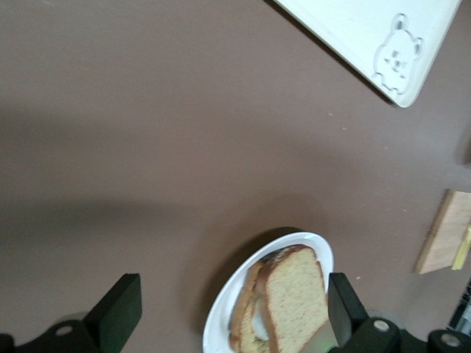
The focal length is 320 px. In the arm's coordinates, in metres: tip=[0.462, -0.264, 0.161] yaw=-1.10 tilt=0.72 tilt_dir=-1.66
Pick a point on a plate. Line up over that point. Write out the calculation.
Plate: at (229, 304)
Where the gripper would land: (131, 165)
Gap right in the picture ~ 0.085 m
Gap up in the picture ~ -0.234 m
Picture right, in the arm's axes = (cos(yaw), sin(yaw)) = (cos(-1.10), sin(-1.10)) = (0.454, -0.891)
Picture up, in the arm's axes = (-sin(yaw), cos(yaw)) = (0.891, 0.454)
Move = gap right * picture right + gap up * picture up = 0.085 * (0.454, -0.891) + (-0.234) * (0.891, 0.454) = (-0.170, -0.182) m
Target = tip + move = (0.462, -0.264) + (-0.170, -0.182) = (0.292, -0.446) m
Length of the move = sqrt((-0.170)**2 + (-0.182)**2) = 0.249 m
Lined up before moving (within 0.02 m)? 0.249 >= 0.02, so no
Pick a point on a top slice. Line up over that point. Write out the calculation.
Top slice: at (295, 304)
Where the gripper would land: (131, 165)
Gap right in the picture ~ 0.155 m
Gap up in the picture ~ -0.233 m
Picture right, in the arm's axes = (cos(yaw), sin(yaw)) = (cos(-1.10), sin(-1.10)) = (0.454, -0.891)
Picture up, in the arm's axes = (-sin(yaw), cos(yaw)) = (0.891, 0.454)
Move = gap right * picture right + gap up * picture up = 0.155 * (0.454, -0.891) + (-0.233) * (0.891, 0.454) = (-0.137, -0.244) m
Target = tip + move = (0.462, -0.264) + (-0.137, -0.244) = (0.325, -0.508) m
Length of the move = sqrt((-0.137)**2 + (-0.244)**2) = 0.280 m
Lined up before moving (within 0.02 m)? 0.280 >= 0.02, so no
